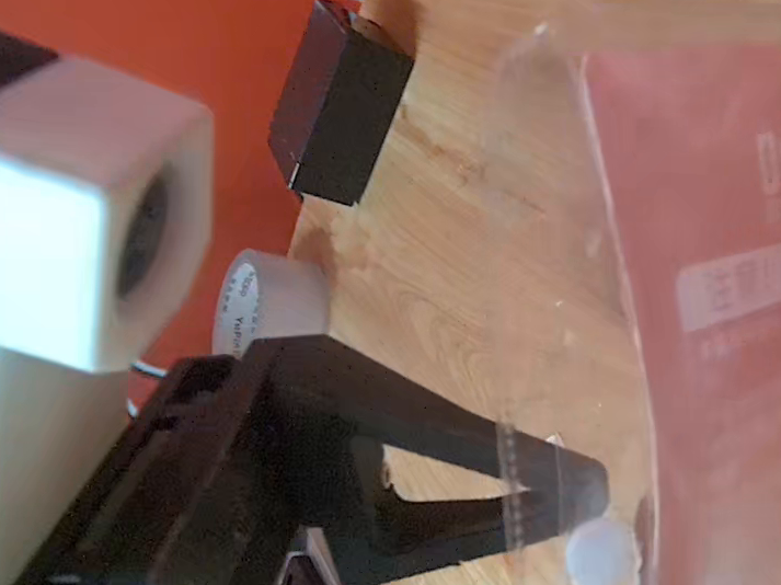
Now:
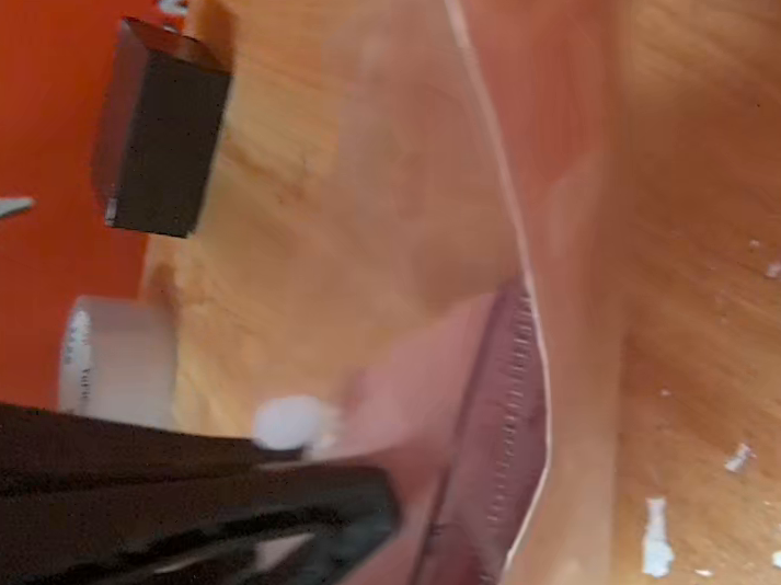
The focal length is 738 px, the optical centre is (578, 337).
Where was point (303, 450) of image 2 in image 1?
moved
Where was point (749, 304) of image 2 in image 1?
out of view
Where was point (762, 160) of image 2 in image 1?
out of view
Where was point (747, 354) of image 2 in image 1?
out of view
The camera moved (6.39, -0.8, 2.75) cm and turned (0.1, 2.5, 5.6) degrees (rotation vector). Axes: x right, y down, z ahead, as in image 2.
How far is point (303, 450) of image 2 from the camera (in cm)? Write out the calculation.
In image 1: it moved, so can't triangulate
Estimated depth ≈ 14.7 cm
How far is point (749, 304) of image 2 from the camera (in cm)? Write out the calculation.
In image 1: out of view, so can't triangulate
Estimated depth ≈ 18.0 cm
